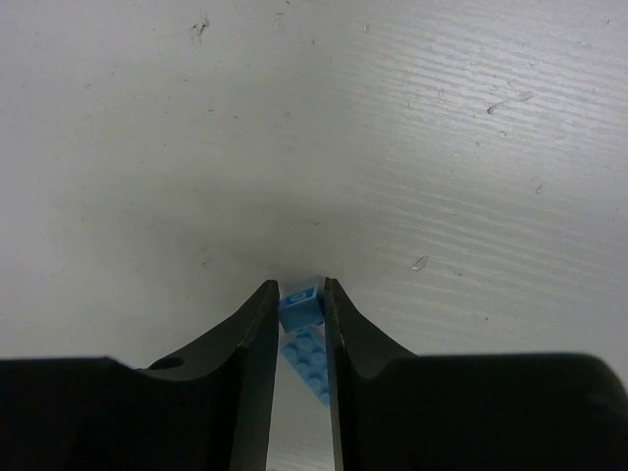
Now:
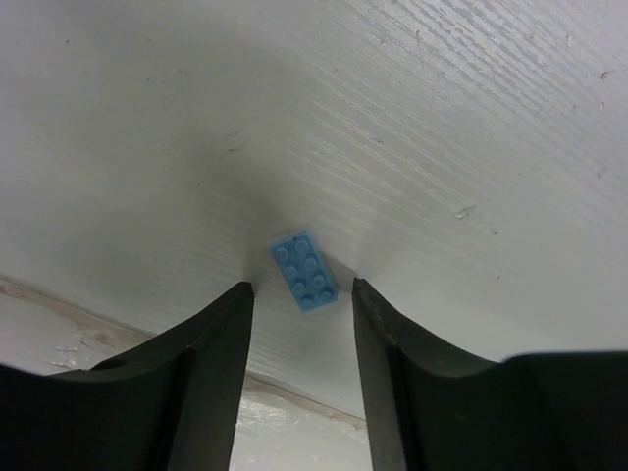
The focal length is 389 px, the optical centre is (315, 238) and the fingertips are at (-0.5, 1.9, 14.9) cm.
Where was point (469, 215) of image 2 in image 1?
[425, 264]
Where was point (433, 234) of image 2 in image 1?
[398, 291]
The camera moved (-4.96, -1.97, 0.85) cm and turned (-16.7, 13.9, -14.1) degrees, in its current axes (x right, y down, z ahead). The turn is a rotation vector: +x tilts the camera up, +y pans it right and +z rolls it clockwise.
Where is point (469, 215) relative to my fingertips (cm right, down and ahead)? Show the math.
Match in image 1: (425, 264)
Lens distortion: small
Corrected for the turn = (425, 264) rotated by (16.7, -13.9, 14.1) degrees = (334, 165)
Parallax in x = 334 - 469 = -135 px
Pixels from centre = 334 - 315 = 19 px
Depth = (focal length * move right - pixels from centre * move ahead) / parallax = (389 * (-4.96) - 19 * 0.85) / (-135) = (-1929.44 - 16.15) / (-135) = -1945.59 / (-135) = 14.4 cm
Right of the camera = (x - centre x) * depth / focal length = (469 - 315) * 14.4 / 389 = 5.7 cm
Down from the camera = (y - centre y) * depth / focal length = (215 - 238) * 14.4 / 389 = -0.9 cm
From the fingertips = (right, down, depth) - fingertips = (5.7, -0.9, 14.4) - (-0.5, 1.9, 14.9) = (6.2, -2.8, -0.5) cm
Would closing now pinch that exact spot? no
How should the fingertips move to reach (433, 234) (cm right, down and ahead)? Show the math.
Match in image 1: (398, 291)
Lens distortion: small
Corrected for the turn = (398, 291) rotated by (16.7, -13.9, 14.1) degrees = (301, 184)
Parallax in x = 301 - 433 = -132 px
Pixels from centre = 301 - 315 = -14 px
Depth = (focal length * move right - pixels from centre * move ahead) / parallax = (389 * (-4.96) - (-14) * 0.85) / (-132) = (-1929.44 - (-11.9)) / (-132) = -1917.54 / (-132) = 14.5 cm
Right of the camera = (x - centre x) * depth / focal length = (433 - 315) * 14.5 / 389 = 4.4 cm
Down from the camera = (y - centre y) * depth / focal length = (234 - 238) * 14.5 / 389 = -0.1 cm
From the fingertips = (right, down, depth) - fingertips = (4.4, -0.1, 14.5) - (-0.5, 1.9, 14.9) = (4.9, -2.0, -0.4) cm
Would closing now pinch that exact spot? maybe
